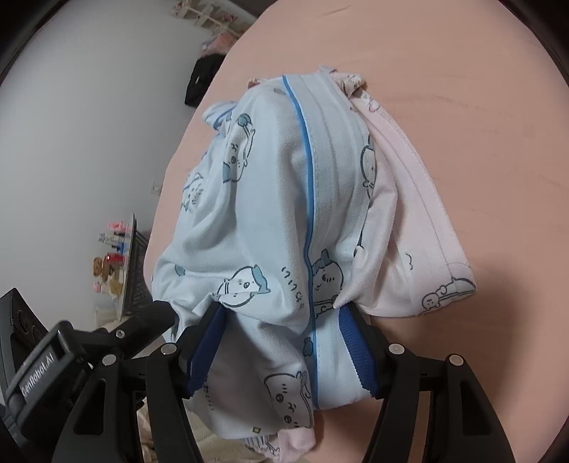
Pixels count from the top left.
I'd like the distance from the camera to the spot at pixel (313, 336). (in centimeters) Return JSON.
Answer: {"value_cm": 11.2}
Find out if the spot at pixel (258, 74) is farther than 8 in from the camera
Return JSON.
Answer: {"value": true}
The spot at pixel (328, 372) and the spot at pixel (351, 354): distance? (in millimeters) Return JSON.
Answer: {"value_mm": 25}
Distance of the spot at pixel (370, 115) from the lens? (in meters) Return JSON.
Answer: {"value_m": 0.129}
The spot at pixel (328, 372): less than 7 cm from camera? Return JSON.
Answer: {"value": false}
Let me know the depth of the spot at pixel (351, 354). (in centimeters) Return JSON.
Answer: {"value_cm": 9.0}
